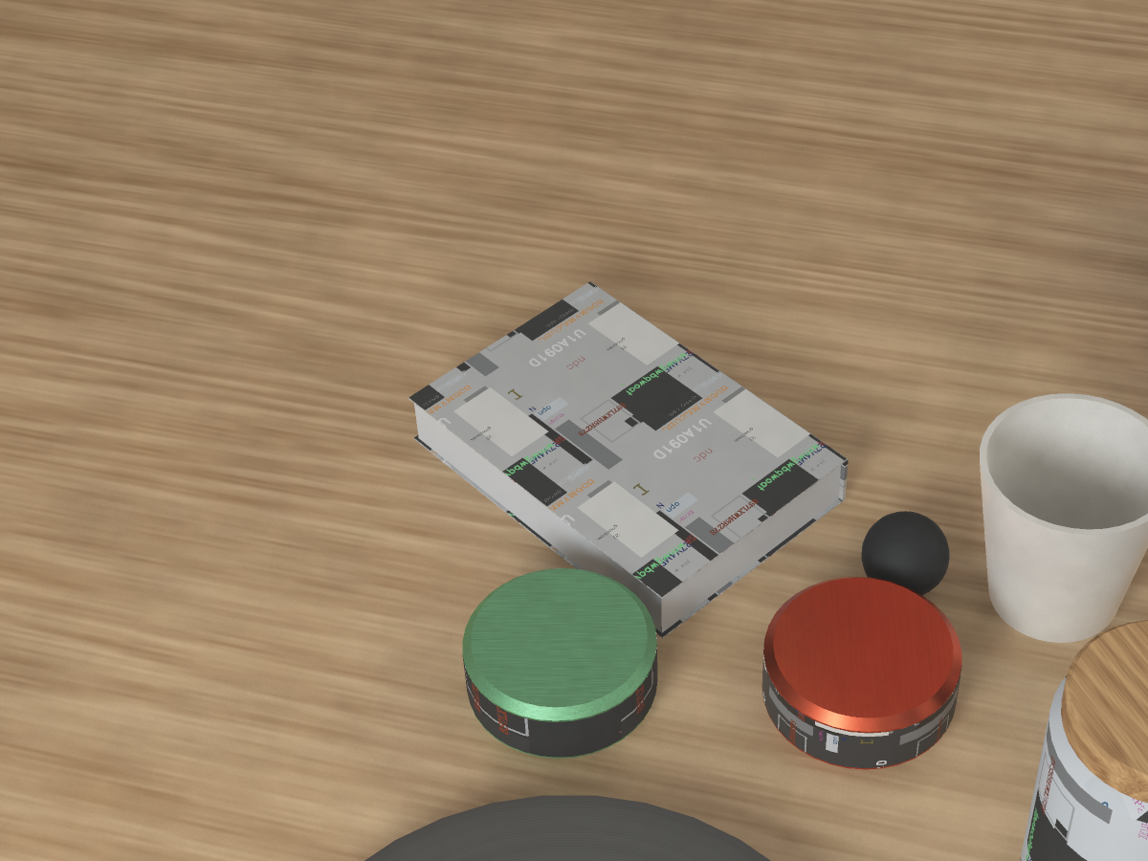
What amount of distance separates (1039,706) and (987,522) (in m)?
0.08

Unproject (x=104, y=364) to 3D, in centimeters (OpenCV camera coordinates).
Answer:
(-24.5, -3.4, 109.9)

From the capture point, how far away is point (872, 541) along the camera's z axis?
3.114ft

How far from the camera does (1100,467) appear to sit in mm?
946

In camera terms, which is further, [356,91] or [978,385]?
[356,91]

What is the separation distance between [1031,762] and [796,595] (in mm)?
123

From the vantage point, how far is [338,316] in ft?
3.67

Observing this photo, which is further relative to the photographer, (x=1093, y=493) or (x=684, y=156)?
(x=684, y=156)

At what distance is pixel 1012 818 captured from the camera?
2.889 feet

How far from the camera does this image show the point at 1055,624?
3.060 ft

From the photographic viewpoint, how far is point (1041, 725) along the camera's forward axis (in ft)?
3.00

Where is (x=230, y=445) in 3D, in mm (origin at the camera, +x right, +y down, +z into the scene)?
(-172, 7, 1053)

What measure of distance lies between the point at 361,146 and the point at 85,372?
226 millimetres

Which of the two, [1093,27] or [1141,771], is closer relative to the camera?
[1141,771]

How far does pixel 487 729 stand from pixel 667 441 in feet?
0.57

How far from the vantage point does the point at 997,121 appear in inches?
47.78

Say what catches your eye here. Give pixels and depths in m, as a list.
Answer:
- can (861, 673): 0.893 m
- ball (906, 551): 0.939 m

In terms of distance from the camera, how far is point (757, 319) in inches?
43.44
